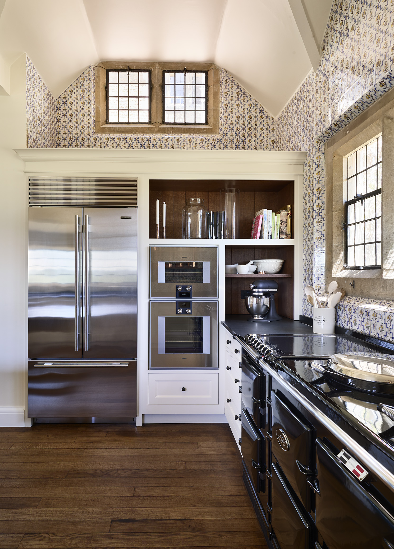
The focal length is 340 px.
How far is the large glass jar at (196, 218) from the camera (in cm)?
298.2
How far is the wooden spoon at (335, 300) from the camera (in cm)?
223.6
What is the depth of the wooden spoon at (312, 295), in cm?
239.3
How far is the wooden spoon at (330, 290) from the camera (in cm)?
230.1
